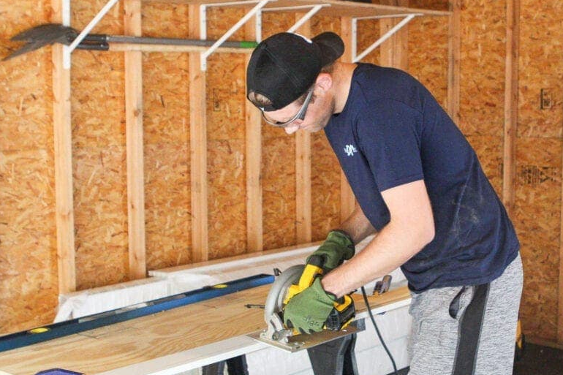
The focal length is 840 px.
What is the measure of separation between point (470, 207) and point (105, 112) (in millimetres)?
2194

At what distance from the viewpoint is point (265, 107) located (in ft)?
6.66

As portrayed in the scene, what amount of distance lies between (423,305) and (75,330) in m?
0.96

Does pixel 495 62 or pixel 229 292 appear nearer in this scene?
pixel 229 292

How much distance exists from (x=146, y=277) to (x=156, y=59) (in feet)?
3.42

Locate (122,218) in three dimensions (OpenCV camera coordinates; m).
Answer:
(-0.75, 0.15, 3.94)

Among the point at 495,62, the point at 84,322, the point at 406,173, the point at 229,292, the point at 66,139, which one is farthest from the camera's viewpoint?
the point at 495,62

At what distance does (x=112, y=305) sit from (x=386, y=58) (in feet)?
7.76

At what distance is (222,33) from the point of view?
4.28m

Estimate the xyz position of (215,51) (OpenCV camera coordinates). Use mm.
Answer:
(-332, -683, 4217)

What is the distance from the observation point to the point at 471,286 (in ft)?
6.94

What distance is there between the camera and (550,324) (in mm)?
4810

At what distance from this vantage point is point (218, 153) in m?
4.33

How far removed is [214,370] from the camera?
2650 millimetres

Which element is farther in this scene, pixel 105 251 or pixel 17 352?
pixel 105 251

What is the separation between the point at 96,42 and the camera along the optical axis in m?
3.66

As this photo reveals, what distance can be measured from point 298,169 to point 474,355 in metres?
2.69

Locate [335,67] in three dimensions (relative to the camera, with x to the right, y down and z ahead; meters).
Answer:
(0.13, -0.30, 2.07)

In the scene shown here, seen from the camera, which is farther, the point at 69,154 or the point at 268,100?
the point at 69,154

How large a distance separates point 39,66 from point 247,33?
3.85 ft

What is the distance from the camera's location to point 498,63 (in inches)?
193

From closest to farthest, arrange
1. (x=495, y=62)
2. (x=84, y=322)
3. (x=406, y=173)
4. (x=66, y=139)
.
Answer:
(x=406, y=173) → (x=84, y=322) → (x=66, y=139) → (x=495, y=62)

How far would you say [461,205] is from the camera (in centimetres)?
210
